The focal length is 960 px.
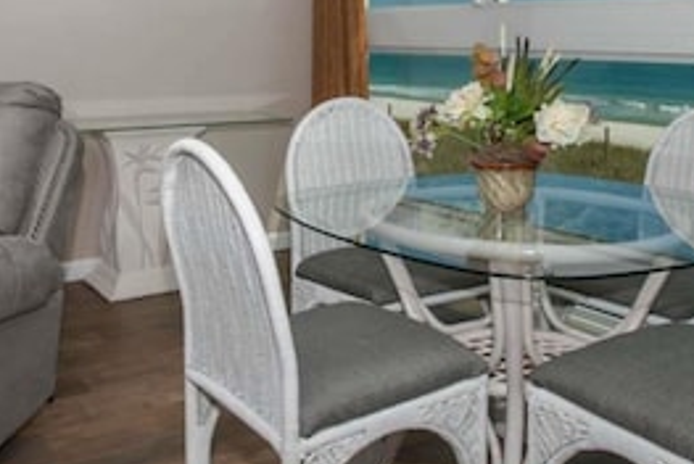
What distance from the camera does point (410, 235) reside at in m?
1.99

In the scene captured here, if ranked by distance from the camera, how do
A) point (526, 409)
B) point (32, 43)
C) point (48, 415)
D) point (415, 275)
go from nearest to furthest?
point (526, 409)
point (415, 275)
point (48, 415)
point (32, 43)

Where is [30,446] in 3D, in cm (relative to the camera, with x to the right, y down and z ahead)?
(-85, 57, 265)

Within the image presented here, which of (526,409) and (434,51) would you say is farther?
(434,51)

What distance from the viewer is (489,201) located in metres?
2.16

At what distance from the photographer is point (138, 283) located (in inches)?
163

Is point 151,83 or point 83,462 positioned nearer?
point 83,462

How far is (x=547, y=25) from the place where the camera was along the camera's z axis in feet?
11.6

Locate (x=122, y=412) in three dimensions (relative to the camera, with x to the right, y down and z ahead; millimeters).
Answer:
(-654, 525, 2877)

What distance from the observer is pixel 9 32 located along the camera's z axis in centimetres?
406

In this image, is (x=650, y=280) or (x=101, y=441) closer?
(x=650, y=280)

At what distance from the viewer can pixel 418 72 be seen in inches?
170

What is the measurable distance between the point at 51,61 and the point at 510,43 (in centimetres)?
198

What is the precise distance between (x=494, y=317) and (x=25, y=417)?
1.32m

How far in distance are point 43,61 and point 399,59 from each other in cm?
158

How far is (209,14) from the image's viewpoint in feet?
14.9

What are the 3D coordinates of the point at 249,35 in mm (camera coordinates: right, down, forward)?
(-474, -966, 4663)

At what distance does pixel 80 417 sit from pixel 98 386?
260mm

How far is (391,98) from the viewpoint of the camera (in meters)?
4.49

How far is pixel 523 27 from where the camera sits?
364cm

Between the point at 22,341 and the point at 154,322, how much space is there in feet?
4.03

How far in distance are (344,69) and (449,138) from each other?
2088 millimetres

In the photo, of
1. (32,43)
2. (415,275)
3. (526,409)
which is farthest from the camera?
(32,43)
